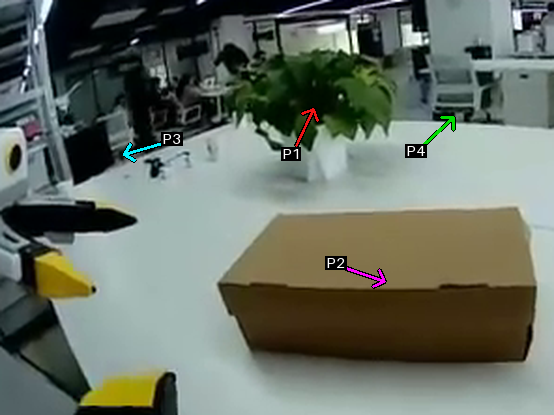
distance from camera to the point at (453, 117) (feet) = 10.9
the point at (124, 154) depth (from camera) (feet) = 17.5
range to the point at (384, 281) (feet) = 1.1
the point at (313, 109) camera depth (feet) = 2.6
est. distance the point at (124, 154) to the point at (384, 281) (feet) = 18.3
